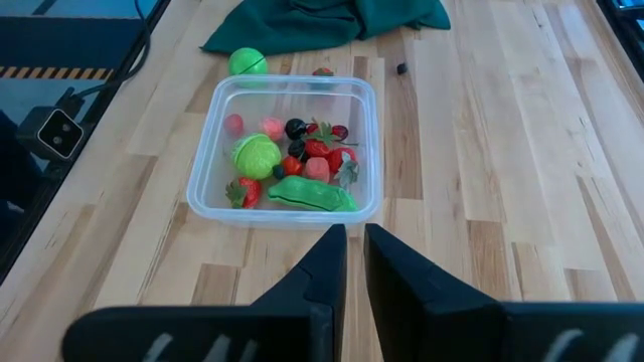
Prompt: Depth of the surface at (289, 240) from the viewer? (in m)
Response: In this image, the depth of the surface at (289, 240) is roughly 0.33 metres.

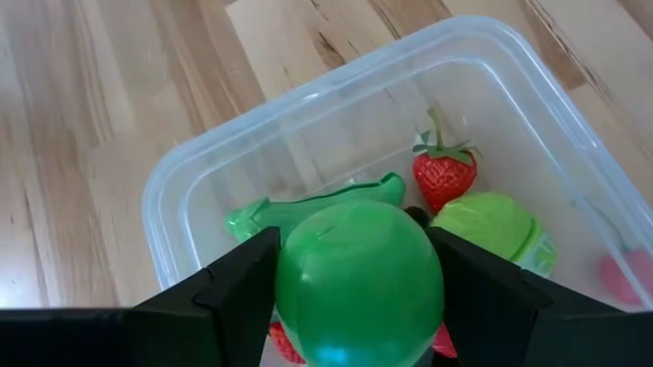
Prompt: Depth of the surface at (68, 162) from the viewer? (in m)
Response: In this image, the depth of the surface at (68, 162) is roughly 0.23 metres.

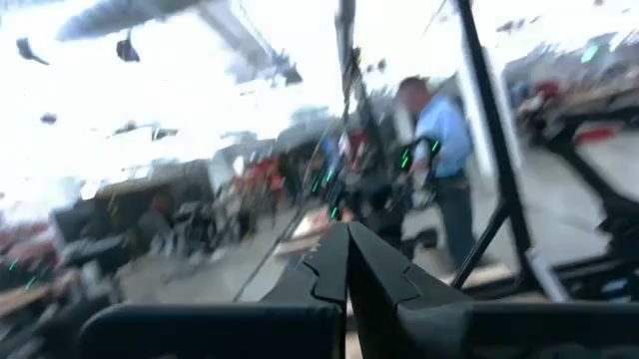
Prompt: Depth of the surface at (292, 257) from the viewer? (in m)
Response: In this image, the depth of the surface at (292, 257) is roughly 1.82 metres.

